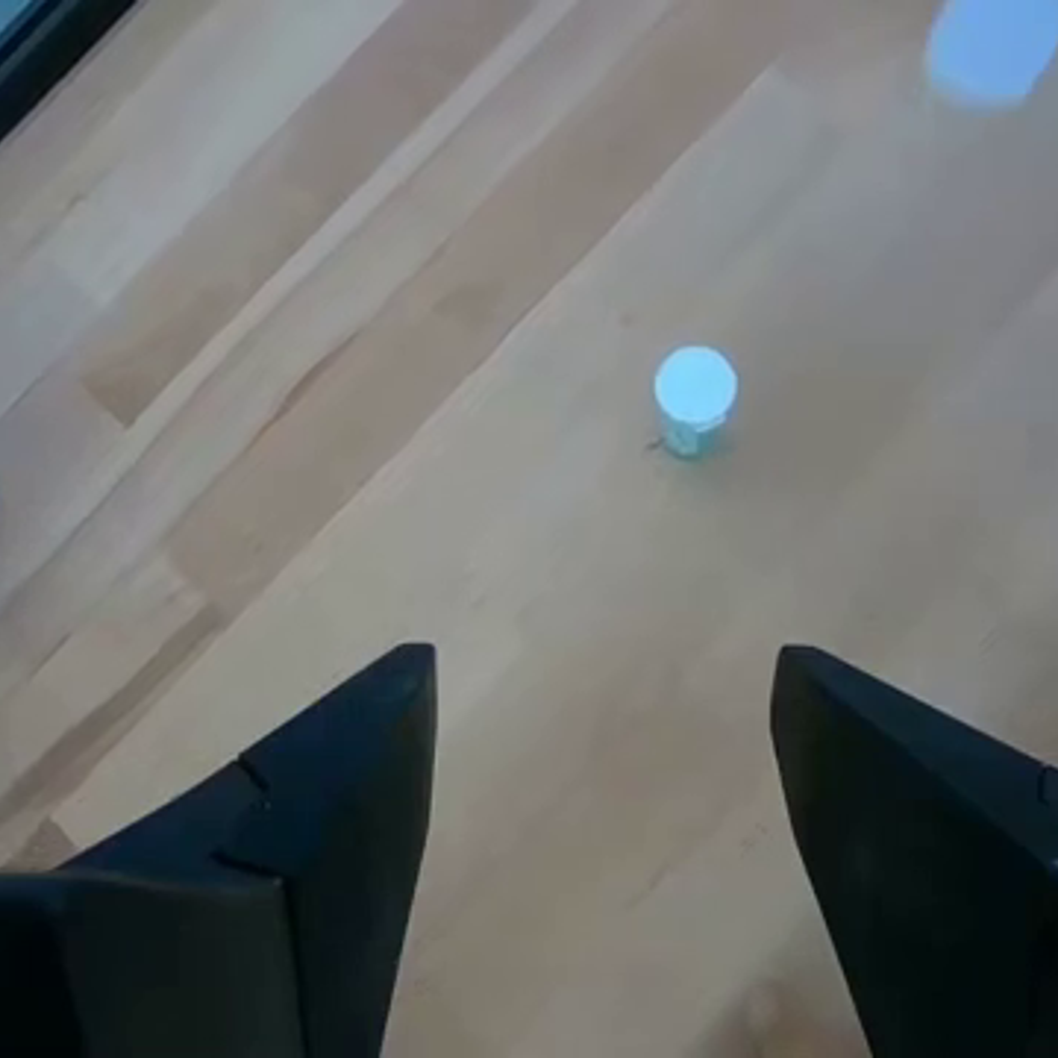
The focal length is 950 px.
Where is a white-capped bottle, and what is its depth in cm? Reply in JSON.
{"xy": [695, 398], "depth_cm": 31.4}
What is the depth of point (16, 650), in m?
0.40
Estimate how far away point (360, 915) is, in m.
0.08
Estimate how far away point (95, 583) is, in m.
0.40
